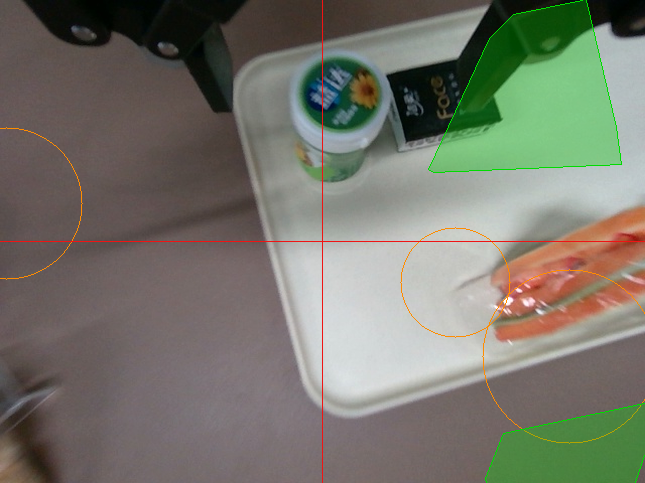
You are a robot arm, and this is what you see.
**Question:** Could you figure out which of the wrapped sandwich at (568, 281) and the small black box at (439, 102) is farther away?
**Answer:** small black box

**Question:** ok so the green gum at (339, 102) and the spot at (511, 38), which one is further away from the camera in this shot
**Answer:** green gum at (339, 102)

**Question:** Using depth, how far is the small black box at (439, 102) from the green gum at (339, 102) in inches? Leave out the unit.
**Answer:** 3.9

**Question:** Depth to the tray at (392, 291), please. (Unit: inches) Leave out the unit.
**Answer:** 11.0

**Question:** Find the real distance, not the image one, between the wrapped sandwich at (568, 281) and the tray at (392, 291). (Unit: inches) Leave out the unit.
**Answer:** 4.3

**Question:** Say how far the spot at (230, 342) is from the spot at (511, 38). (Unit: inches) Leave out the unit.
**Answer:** 9.4

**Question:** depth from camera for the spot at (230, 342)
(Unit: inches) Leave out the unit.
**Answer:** 10.7

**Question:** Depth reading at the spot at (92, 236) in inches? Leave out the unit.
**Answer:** 11.0

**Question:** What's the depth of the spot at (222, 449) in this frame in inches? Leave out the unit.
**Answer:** 10.3

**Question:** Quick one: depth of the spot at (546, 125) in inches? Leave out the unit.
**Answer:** 11.9

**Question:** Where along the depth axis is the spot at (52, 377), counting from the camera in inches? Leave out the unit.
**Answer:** 10.4

